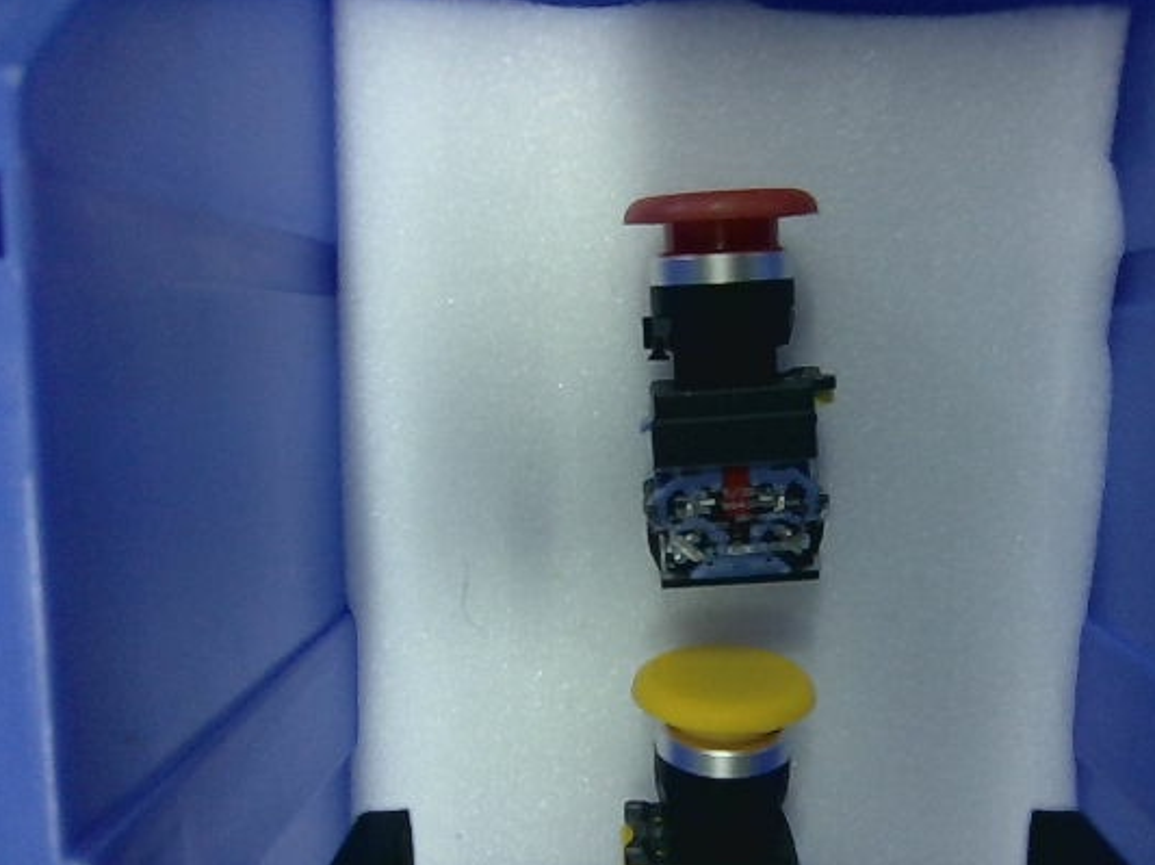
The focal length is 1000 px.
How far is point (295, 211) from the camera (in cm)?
19.6
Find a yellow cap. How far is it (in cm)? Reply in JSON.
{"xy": [724, 694], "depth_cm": 20.8}
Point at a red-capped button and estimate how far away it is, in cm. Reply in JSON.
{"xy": [705, 222], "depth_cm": 19.0}
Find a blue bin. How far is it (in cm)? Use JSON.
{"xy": [161, 640], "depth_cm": 15.0}
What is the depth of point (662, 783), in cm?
21.6
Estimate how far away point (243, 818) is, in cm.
17.5
